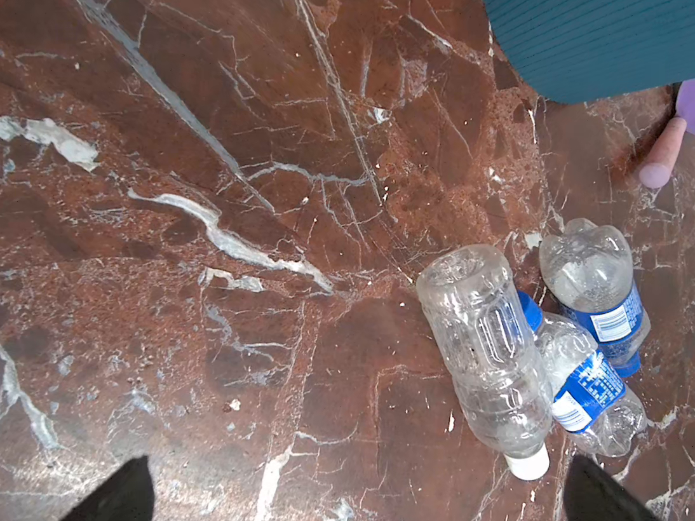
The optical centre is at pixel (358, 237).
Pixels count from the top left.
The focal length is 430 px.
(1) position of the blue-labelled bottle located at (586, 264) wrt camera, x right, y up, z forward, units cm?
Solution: 16.6, -1.6, 31.1
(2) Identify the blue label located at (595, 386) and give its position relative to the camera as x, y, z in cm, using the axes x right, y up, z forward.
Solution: 18.6, -10.7, 33.5
